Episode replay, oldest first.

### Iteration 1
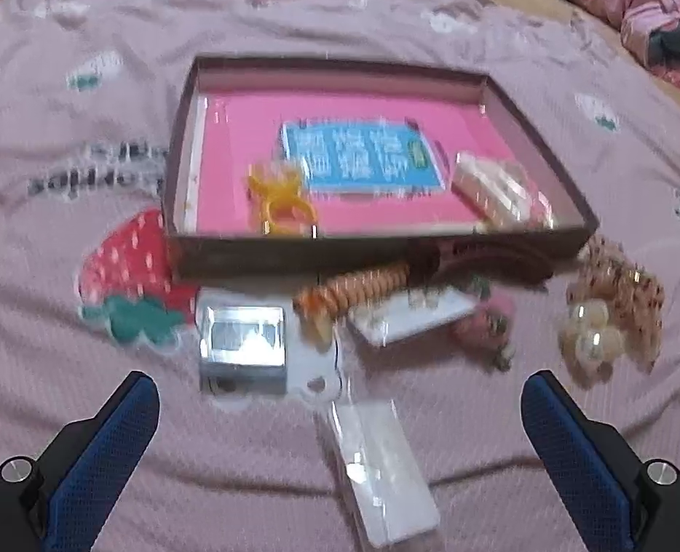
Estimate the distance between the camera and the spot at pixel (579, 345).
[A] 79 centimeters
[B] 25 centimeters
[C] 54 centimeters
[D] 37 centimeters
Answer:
B

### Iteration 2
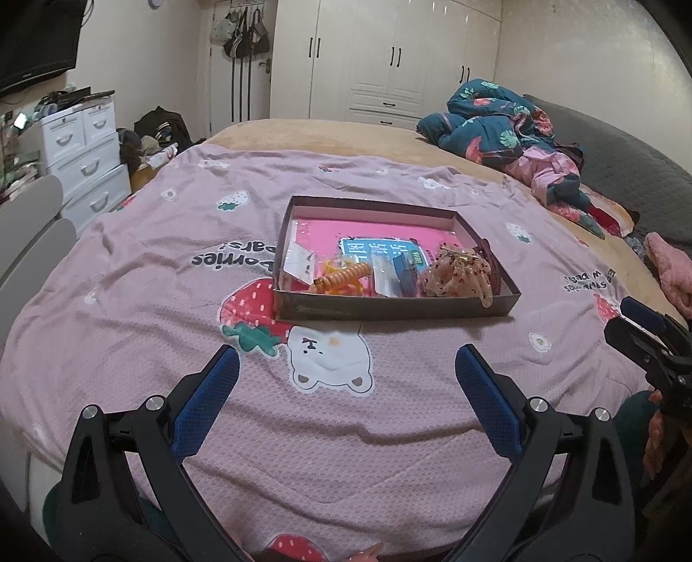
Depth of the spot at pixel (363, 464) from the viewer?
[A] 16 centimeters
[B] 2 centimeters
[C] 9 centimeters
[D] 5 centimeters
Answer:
A
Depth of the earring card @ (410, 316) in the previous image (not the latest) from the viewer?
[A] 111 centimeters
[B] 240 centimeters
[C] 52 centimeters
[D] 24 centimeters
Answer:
D

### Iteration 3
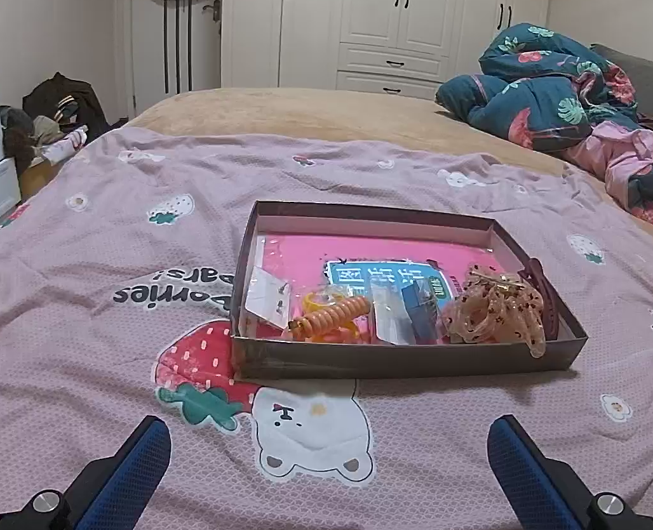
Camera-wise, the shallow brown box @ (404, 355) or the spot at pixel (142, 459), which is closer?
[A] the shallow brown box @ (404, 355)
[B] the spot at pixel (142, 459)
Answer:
B
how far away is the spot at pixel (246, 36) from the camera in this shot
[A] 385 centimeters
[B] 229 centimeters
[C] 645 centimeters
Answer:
B
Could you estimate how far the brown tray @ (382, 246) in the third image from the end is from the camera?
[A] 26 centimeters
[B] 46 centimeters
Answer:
A
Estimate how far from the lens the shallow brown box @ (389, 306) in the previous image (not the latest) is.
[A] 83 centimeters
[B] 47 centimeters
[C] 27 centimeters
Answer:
C
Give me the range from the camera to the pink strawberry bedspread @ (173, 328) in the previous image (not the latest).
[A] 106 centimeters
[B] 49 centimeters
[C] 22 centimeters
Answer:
C
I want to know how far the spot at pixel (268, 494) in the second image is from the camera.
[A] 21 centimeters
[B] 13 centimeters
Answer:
B
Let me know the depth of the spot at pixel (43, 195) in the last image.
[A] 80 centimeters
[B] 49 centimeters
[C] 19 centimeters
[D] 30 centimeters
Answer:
B
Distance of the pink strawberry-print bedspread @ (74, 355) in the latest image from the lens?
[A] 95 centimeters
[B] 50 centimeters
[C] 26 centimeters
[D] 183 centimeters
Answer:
C
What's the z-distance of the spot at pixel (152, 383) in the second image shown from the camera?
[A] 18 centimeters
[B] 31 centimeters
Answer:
A
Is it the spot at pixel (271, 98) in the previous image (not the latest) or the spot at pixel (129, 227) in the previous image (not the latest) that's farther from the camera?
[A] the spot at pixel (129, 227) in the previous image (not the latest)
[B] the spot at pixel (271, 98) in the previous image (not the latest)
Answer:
B
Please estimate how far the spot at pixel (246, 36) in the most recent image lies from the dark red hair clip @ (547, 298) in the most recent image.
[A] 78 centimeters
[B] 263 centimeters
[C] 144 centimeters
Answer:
B
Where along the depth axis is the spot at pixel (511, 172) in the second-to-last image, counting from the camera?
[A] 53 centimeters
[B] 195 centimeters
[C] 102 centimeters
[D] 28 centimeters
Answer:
C
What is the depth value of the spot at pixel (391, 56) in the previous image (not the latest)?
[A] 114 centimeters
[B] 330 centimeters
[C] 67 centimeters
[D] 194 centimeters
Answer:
D
